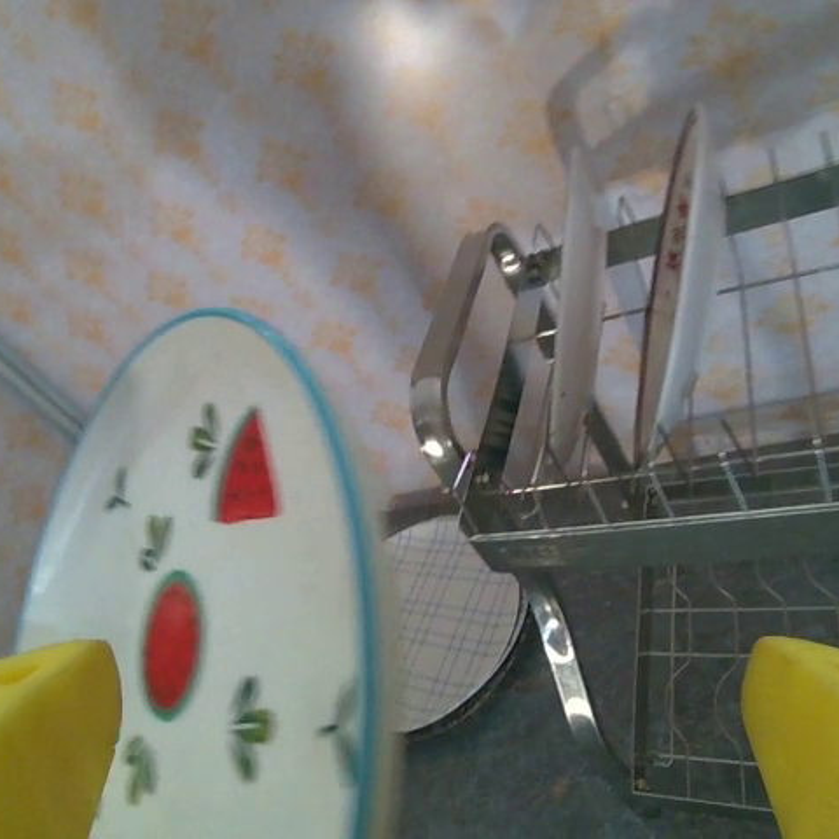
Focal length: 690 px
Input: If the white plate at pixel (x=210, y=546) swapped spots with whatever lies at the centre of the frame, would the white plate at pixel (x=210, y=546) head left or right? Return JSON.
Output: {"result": "right"}
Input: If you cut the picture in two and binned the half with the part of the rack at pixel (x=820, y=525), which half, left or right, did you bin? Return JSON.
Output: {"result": "right"}
